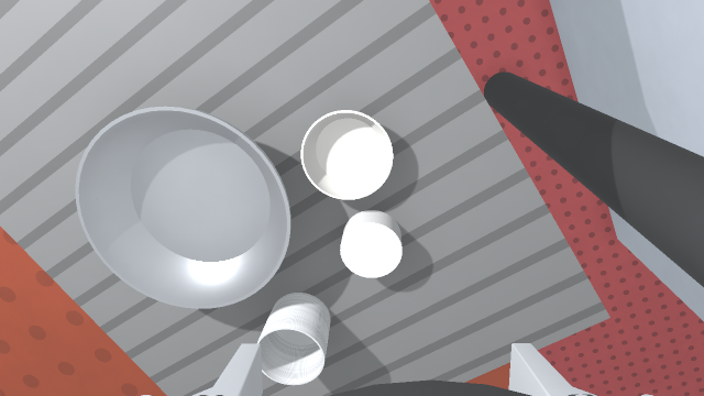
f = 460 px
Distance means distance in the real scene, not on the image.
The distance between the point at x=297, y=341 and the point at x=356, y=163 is 0.15 m.
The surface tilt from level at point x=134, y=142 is 48°.
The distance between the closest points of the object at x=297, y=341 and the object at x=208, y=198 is 0.03 m.
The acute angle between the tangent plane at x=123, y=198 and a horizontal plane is 46°.
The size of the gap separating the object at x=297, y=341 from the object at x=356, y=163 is 0.09 m.
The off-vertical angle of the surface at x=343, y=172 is 90°.
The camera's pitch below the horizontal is 68°.
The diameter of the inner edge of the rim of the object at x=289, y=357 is 0.05 m.
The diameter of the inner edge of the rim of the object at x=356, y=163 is 0.06 m.
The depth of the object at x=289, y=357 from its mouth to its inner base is 0.04 m.
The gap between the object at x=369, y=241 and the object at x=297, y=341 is 0.05 m.
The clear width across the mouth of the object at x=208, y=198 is 0.13 m.
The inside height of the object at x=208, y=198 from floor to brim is 0.03 m.
